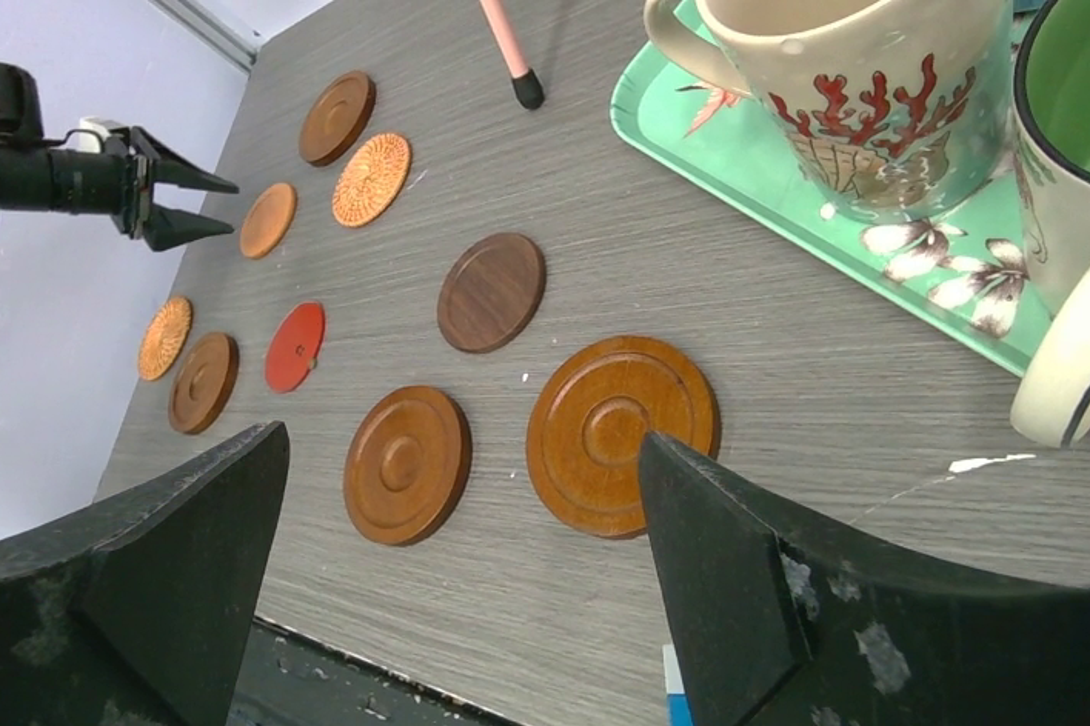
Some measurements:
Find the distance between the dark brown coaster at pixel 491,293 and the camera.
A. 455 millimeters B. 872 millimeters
A. 455 millimeters
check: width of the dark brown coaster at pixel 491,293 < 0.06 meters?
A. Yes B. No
B. No
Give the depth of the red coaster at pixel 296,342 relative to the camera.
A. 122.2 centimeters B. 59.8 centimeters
B. 59.8 centimeters
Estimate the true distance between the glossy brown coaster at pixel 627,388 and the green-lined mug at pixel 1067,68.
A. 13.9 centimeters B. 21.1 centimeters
B. 21.1 centimeters
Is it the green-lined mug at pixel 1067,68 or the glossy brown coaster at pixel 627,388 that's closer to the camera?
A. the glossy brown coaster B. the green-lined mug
B. the green-lined mug
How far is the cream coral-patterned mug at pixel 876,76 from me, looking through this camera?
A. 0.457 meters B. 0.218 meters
B. 0.218 meters
